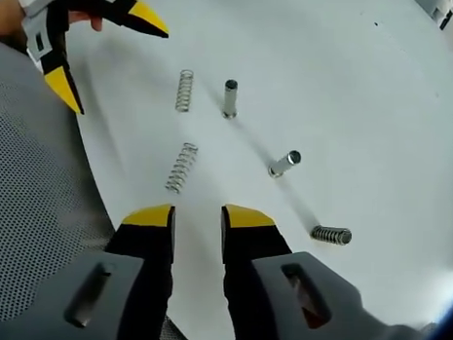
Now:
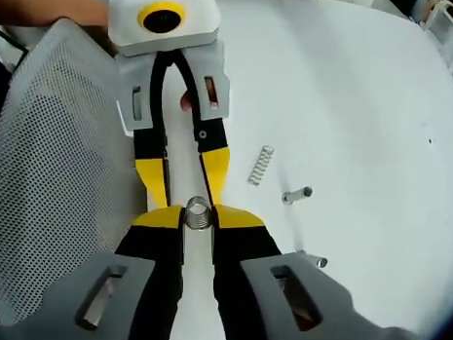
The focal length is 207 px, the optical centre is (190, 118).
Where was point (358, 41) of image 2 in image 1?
out of view
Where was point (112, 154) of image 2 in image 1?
[51, 140]
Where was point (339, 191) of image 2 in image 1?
[292, 89]
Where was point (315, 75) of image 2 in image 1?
[224, 2]
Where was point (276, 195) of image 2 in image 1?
[219, 114]
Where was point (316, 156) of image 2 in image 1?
[249, 65]
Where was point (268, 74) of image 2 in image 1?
[176, 18]
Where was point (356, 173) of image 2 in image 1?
[303, 68]
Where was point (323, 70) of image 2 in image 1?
out of view
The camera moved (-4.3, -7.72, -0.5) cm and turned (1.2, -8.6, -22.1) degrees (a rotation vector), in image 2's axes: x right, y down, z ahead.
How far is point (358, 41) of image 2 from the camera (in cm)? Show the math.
Same point in image 1: out of view, so can't triangulate
Depth by eye ≈ 36.8 cm
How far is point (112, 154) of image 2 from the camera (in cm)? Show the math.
Same point in image 1: (51, 140)
Lens distortion: too large to triangulate
Depth by eye ≈ 25.5 cm
